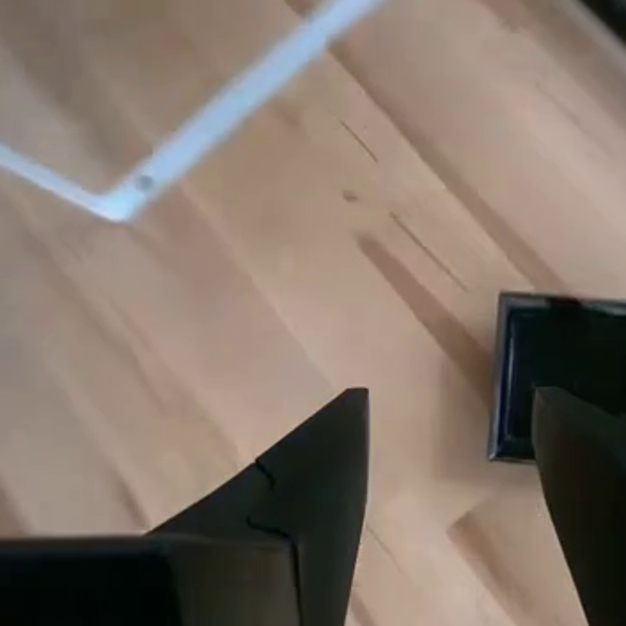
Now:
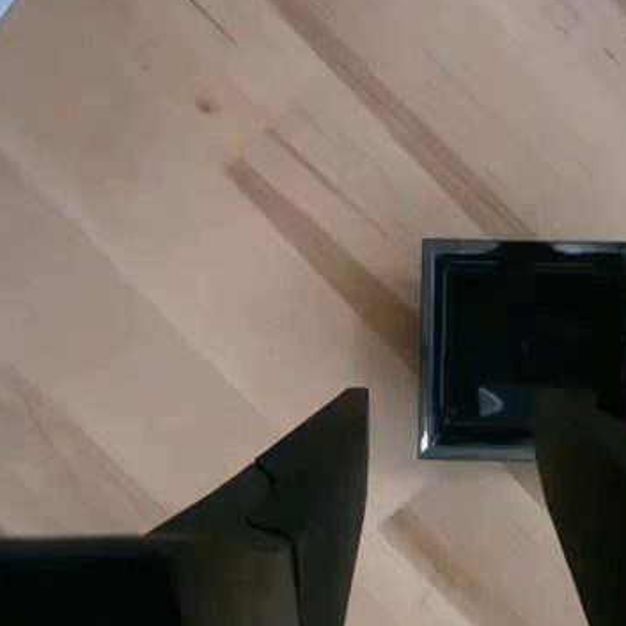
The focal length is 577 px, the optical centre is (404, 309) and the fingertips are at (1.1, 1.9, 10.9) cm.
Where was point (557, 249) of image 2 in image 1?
[600, 309]
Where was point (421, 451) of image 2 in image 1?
[487, 464]
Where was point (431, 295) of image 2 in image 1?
[502, 336]
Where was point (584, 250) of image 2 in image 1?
[620, 312]
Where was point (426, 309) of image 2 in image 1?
[498, 348]
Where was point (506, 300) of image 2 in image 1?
[561, 343]
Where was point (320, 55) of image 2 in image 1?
[435, 172]
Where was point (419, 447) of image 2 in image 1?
[486, 461]
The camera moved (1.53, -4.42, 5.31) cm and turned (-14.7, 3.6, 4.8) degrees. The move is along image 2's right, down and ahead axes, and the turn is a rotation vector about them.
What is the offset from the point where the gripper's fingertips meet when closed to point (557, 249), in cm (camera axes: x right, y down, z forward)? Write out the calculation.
Match in image 1: (600, 309)
Lens distortion: small
With the camera's turn undone = (600, 309) rotated by (14.7, -3.6, -4.8) degrees = (560, 144)
Shift in y = 144 - 249 = -105 px
Pixels from centre = 144 - 309 = -165 px
Depth = (focal length · move down - pixels from centre · move ahead) / shift = (577 · (-4.42) - (-165) · 5.31) / (-105) = (-2550.34 - (-876.15)) / (-105) = -1674.19 / (-105) = 15.9 cm
Right of the camera = (x - centre x) · depth / focal length = (557 - 404) · 15.9 / 577 = 4.2 cm
Down from the camera = (y - centre y) · depth / focal length = (249 - 309) · 15.9 / 577 = -1.7 cm
From the fingertips = (right, down, depth) - fingertips = (4.2, -1.7, 15.9) - (1.1, 1.9, 10.9) = (3.1, -3.6, 5.0) cm
Is that point where the fingertips would close? no
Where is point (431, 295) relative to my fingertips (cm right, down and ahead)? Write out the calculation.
Match in image 1: (502, 336)
Lens distortion: small
With the camera's turn undone = (502, 336) rotated by (14.7, -3.6, -4.8) degrees = (462, 180)
Shift in y = 180 - 295 = -115 px
Pixels from centre = 180 - 309 = -129 px
Depth = (focal length · move down - pixels from centre · move ahead) / shift = (577 · (-4.42) - (-129) · 5.31) / (-115) = (-2550.34 - (-684.99)) / (-115) = -1865.35 / (-115) = 16.2 cm
Right of the camera = (x - centre x) · depth / focal length = (431 - 404) · 16.2 / 577 = 0.8 cm
Down from the camera = (y - centre y) · depth / focal length = (295 - 309) · 16.2 / 577 = -0.4 cm
From the fingertips = (right, down, depth) - fingertips = (0.8, -0.4, 16.2) - (1.1, 1.9, 10.9) = (-0.3, -2.3, 5.3) cm
Is that point where the fingertips would close? no
